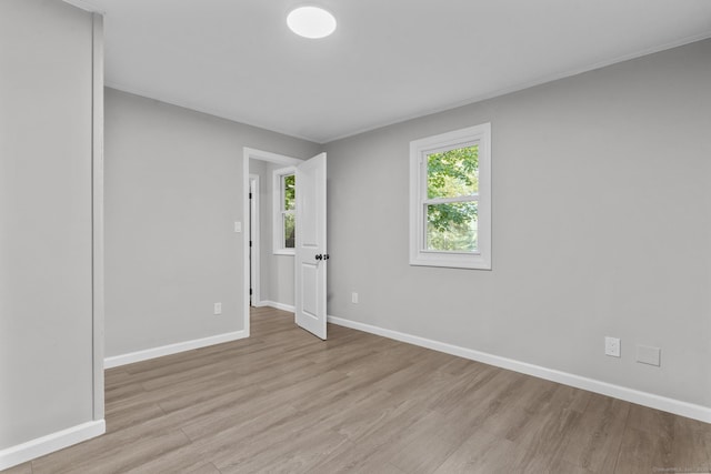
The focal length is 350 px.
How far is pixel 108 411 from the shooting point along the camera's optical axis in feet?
7.15

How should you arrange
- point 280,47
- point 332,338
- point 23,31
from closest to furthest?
point 23,31 < point 280,47 < point 332,338

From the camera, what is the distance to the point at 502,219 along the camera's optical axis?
3.03 metres

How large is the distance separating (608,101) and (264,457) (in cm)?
317

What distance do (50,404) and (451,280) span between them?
298 cm

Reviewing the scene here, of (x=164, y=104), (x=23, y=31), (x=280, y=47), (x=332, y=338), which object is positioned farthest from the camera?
(x=332, y=338)

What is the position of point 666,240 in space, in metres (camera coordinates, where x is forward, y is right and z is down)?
(2.27, 2.03, 0.02)

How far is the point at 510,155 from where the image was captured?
298cm

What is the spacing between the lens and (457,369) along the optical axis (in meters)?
2.97

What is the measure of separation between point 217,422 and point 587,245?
9.17 feet

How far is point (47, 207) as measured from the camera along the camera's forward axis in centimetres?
179

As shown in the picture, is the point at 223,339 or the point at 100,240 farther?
the point at 223,339

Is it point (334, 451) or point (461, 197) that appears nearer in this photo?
point (334, 451)

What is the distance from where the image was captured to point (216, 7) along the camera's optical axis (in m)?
1.94

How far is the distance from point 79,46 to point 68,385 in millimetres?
1827

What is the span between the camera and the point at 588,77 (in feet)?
8.46

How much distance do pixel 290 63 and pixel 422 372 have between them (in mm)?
2633

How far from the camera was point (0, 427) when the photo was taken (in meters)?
1.65

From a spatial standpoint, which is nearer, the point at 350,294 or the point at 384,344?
the point at 384,344

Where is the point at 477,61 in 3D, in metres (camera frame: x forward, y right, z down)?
(2.52, 0.88, -1.27)

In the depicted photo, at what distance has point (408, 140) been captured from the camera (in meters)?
3.71

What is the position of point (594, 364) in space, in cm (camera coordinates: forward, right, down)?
(253, 174, 93)

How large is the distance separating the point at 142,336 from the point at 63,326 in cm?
138
